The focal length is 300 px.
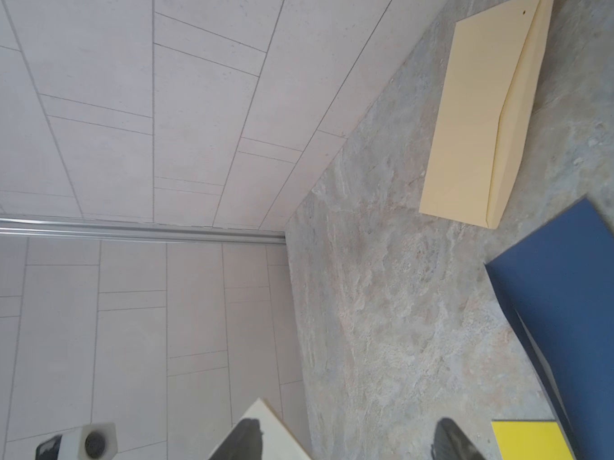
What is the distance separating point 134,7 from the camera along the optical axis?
38.6 cm

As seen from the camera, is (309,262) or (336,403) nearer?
(336,403)

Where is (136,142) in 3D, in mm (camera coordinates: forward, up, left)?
(562, 133, 280)

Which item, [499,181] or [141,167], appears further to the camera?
[141,167]

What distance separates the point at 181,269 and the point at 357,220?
0.486 metres

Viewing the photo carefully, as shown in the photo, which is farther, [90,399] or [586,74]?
[90,399]

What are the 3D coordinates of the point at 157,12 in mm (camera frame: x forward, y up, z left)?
(392, 229, 166)

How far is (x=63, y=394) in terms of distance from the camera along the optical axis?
63.9cm

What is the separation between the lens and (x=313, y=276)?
73.2 cm

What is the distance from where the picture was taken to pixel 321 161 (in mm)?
669

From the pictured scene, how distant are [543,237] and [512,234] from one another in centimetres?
3.2

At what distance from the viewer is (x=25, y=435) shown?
1.957 ft

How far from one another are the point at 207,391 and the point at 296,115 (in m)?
0.603

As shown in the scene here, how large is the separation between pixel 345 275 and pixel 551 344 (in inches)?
14.86

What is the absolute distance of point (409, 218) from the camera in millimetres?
444

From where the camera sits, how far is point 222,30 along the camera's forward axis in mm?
414

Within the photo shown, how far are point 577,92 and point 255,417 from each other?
38.8 cm

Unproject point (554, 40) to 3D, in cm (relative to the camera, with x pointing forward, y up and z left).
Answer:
(27.9, 16.9, -23.8)

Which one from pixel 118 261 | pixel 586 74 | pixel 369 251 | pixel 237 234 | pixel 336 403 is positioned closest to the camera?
pixel 586 74

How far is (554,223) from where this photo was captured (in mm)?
261

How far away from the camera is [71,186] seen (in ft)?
2.100

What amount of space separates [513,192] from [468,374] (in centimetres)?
20.4

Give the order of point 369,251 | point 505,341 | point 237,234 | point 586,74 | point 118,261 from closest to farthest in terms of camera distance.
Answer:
point 586,74, point 505,341, point 369,251, point 118,261, point 237,234
